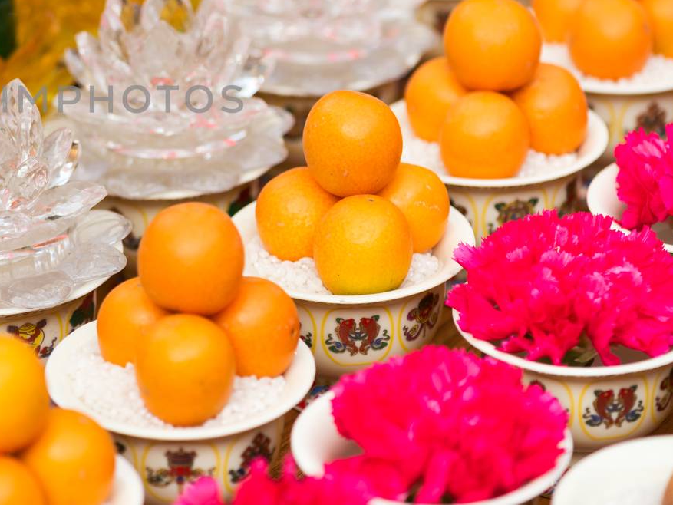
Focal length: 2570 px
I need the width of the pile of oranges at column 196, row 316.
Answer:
A gripper closing on the pile of oranges at column 196, row 316 needs an opening of about 84 millimetres.
